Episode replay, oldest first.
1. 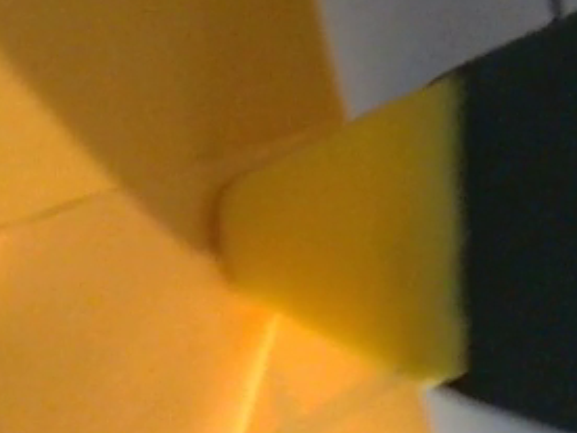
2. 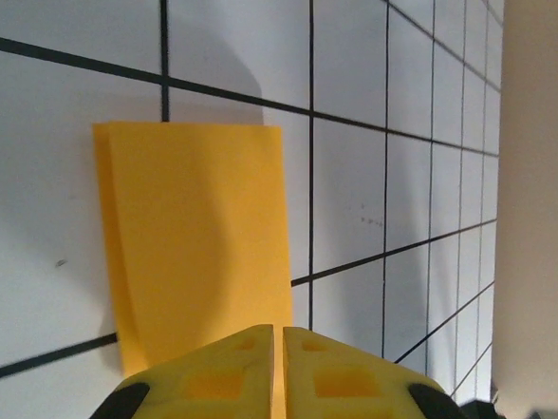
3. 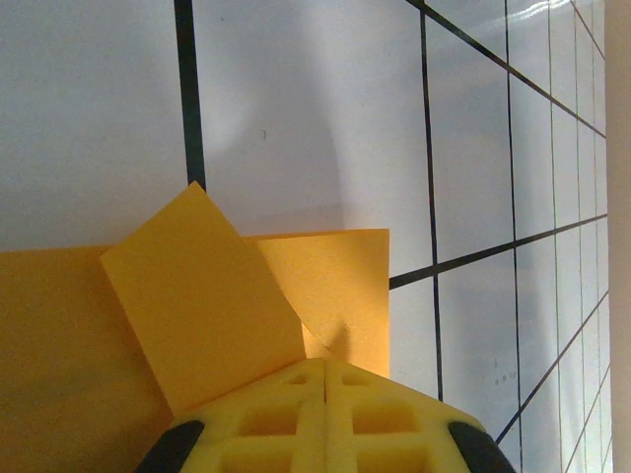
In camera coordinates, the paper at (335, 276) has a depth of 3.8 inches.
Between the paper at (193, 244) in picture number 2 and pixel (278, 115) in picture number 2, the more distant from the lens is pixel (278, 115) in picture number 2.
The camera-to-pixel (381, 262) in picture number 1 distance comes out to 3.8 inches.
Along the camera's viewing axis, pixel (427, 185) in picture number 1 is 3.6 inches out.
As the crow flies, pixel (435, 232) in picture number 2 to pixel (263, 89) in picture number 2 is 10.9 inches.
